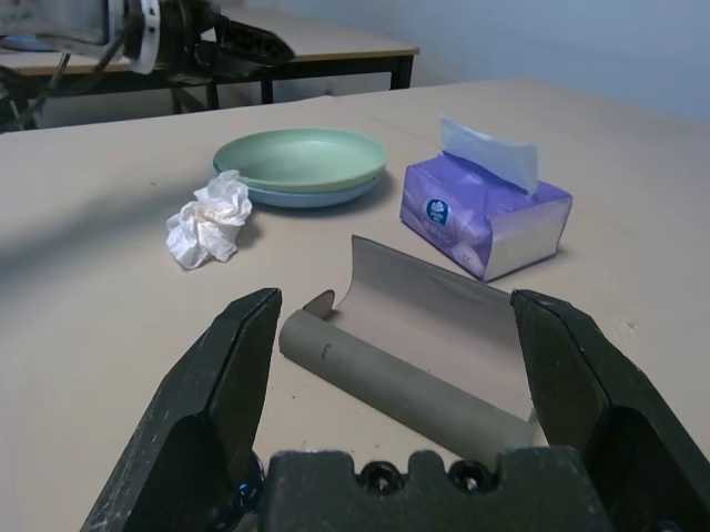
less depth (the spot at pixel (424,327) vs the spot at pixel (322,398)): spot at pixel (322,398)
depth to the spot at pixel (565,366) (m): 0.092
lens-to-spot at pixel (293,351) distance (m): 0.263
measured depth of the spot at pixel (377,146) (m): 0.508
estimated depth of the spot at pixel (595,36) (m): 1.318
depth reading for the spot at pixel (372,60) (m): 1.332
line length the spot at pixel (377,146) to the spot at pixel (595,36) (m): 1.210
